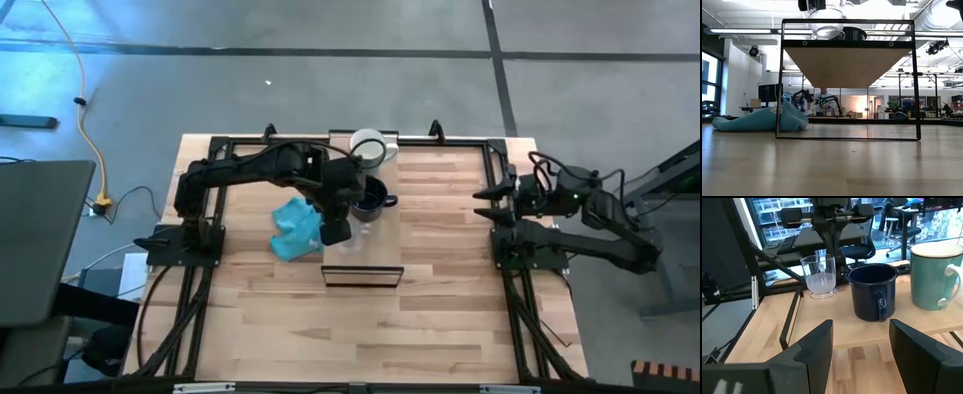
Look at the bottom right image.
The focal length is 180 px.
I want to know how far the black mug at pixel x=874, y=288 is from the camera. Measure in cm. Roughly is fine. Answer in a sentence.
It's roughly 31 cm from the lens.

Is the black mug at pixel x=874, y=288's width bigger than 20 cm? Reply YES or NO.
NO

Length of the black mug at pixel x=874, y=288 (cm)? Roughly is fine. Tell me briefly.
About 13 cm, I think.

